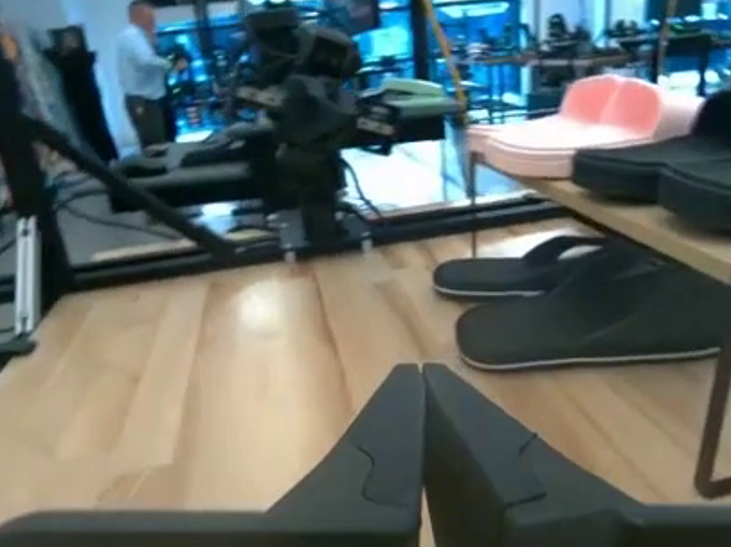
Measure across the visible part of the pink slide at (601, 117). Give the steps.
Real span ~ 16.3 cm
Edge pixels: (487, 161), (667, 93)
Apparent span = sqrt((667 - 487)**2 + (161 - 93)**2) = 192 px
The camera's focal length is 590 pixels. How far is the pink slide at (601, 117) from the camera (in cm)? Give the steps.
Distance from the camera = focal length * real span / apparent span = 590 * 16.3 / 192 = 50.1 cm
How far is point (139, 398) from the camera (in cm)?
51.1
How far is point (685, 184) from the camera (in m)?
0.325
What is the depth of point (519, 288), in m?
0.602
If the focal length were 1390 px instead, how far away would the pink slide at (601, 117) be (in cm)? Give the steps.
Distance from the camera = focal length * real span / apparent span = 1390 * 16.3 / 192 = 118.0 cm
